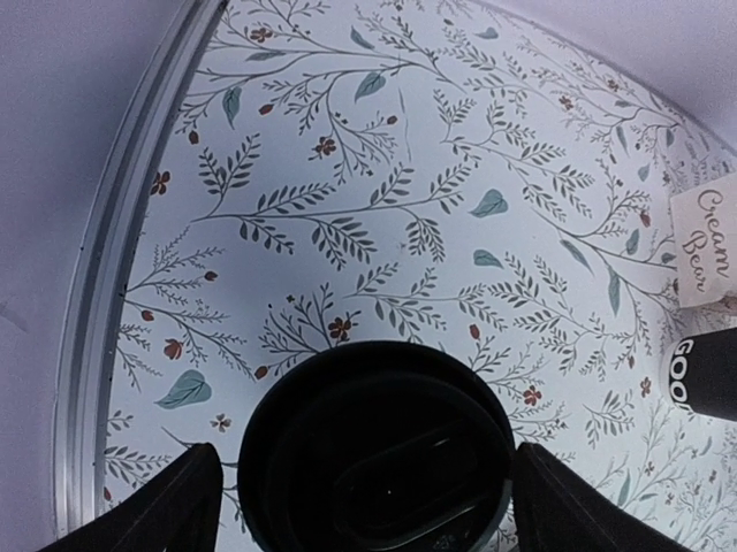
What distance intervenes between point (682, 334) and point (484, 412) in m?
0.32

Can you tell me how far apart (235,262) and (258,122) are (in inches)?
3.64

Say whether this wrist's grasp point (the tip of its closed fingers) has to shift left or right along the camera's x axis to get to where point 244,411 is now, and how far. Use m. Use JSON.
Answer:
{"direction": "left", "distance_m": 0.068}

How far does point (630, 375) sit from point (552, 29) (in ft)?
1.10

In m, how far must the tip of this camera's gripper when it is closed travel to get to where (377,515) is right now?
0.02

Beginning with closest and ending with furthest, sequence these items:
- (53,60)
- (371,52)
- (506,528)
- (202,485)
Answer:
(202,485) → (53,60) → (506,528) → (371,52)

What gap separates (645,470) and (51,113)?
0.51 metres

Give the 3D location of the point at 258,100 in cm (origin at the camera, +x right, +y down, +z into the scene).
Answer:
(-7.0, -11.2, 23.6)

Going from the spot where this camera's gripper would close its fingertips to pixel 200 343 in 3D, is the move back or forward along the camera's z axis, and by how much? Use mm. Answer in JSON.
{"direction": "forward", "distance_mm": 111}

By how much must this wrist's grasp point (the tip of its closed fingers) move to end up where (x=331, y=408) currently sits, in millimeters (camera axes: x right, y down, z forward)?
(-9, -17, 2)

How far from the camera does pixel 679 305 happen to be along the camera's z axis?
11.32 inches

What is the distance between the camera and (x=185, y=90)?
228 mm

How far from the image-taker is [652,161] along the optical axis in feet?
1.02

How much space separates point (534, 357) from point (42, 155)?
33.6 centimetres

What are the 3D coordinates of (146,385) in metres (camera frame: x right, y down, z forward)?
(-0.124, 0.066, 0.194)

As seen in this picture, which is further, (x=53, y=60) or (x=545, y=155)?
(x=545, y=155)

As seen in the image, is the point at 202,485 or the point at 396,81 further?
the point at 396,81

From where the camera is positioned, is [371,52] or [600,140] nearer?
[371,52]

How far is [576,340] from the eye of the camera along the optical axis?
25.5 cm

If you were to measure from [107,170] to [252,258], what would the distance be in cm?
13.4

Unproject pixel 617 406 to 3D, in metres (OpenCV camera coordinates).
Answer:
(0.200, 0.108, 0.255)

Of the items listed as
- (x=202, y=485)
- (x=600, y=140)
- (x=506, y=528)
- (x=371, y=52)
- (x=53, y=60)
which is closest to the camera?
(x=202, y=485)

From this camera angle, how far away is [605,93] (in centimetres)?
31.3

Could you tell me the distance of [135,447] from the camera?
0.18 metres

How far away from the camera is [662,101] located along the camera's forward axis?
0.34 metres

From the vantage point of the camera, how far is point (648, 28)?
279 mm

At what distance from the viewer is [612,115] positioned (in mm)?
308
